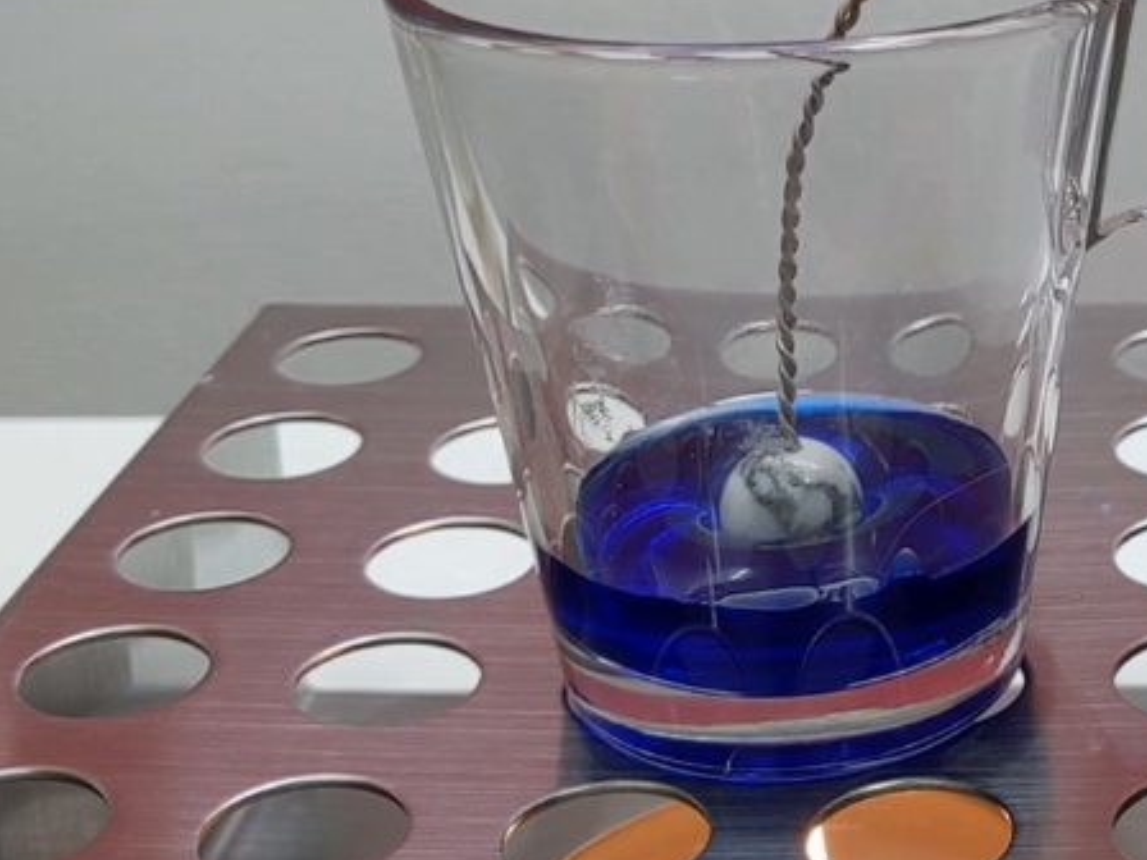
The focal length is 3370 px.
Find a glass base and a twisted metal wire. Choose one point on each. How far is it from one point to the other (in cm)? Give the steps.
Glass base: pixel (794, 753), depth ≈ 29.9 cm
Twisted metal wire: pixel (828, 80), depth ≈ 27.2 cm
Offset in the image plane ≈ 5.8 cm
Depth offset = 29.9 − 27.2 = 2.7 cm
Distance = √(offset in the image plane² + depth offset²) = √(5.8² + 2.7²) = 6.4 cm
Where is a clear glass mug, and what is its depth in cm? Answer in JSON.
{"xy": [899, 272], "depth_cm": 28.8}
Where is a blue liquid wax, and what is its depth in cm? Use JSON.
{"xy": [792, 592], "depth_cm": 29.1}
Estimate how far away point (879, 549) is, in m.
0.295
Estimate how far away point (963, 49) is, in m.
0.274
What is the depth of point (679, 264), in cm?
28.7
